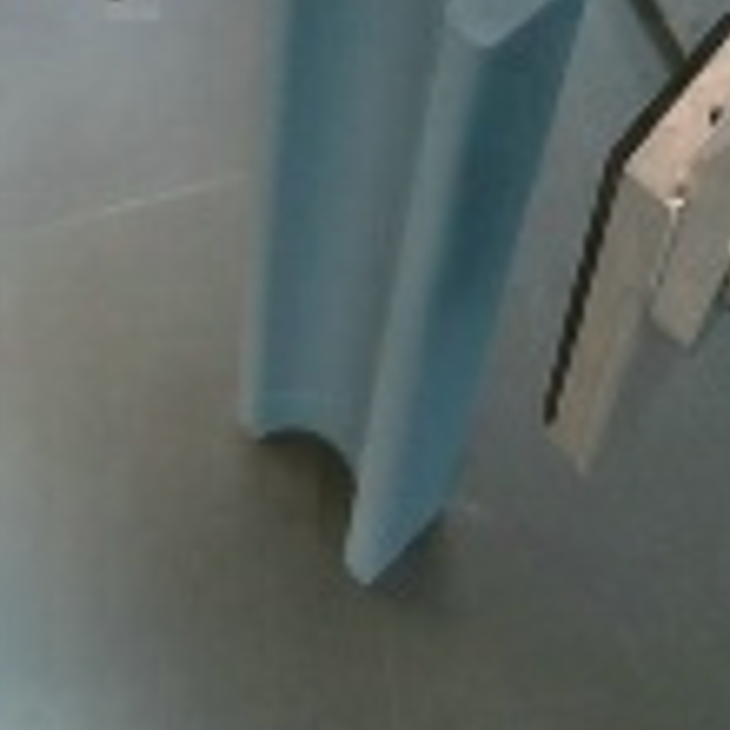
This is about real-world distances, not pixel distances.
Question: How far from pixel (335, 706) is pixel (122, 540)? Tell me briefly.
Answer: Straight-line distance, pixel (122, 540) to pixel (335, 706): 4.6 centimeters.

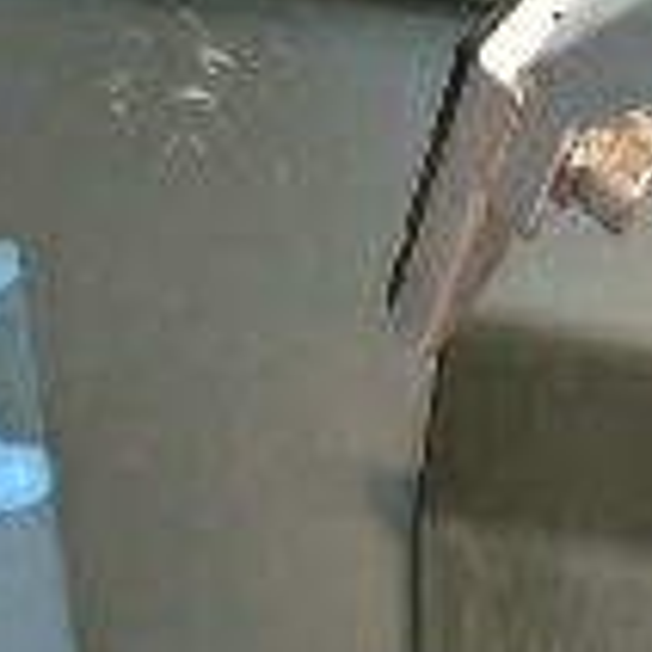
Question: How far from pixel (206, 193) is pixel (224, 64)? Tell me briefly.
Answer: Straight-line distance, pixel (224, 64) to pixel (206, 193): 4.3 centimeters.

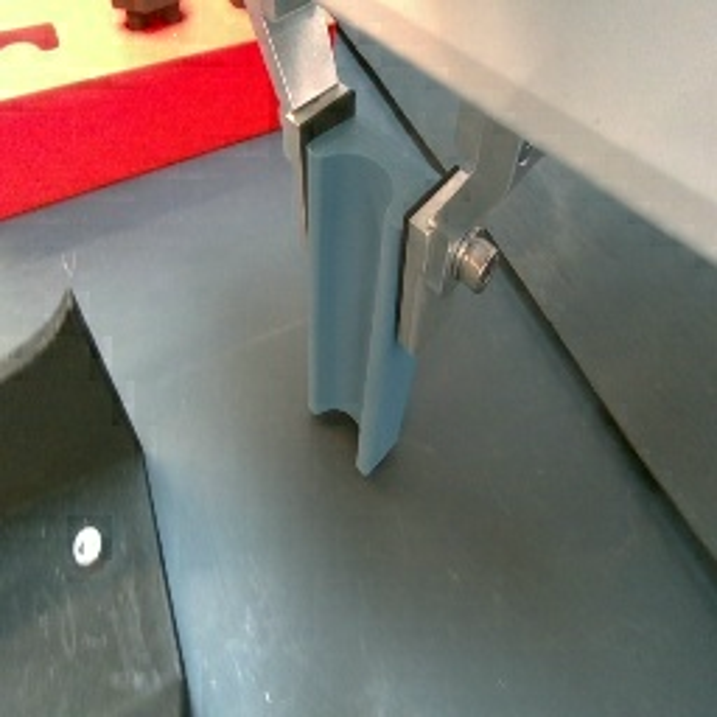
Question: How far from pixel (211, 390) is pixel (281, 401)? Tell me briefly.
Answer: Straight-line distance, pixel (281, 401) to pixel (211, 390): 3.3 centimeters.

